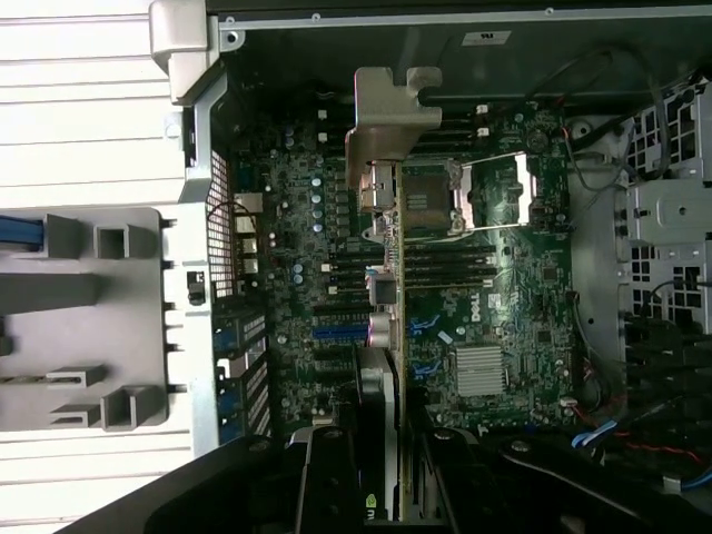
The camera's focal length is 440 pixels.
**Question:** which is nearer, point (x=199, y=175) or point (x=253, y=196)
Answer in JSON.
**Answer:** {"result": "point (x=199, y=175)"}

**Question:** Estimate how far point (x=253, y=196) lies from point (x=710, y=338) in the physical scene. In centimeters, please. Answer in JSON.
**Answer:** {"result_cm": 37.9}

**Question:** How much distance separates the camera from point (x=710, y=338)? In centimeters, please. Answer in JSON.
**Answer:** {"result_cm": 33.2}

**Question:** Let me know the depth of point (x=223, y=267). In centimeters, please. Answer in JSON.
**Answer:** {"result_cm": 33.5}

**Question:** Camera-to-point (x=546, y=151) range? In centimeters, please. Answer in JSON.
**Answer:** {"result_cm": 40.6}

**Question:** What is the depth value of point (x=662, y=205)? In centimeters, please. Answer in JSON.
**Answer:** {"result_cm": 32.8}

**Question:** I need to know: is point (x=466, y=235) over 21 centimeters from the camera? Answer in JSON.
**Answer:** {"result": true}

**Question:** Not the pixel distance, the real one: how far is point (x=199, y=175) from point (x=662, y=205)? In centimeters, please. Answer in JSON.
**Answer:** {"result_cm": 33.4}

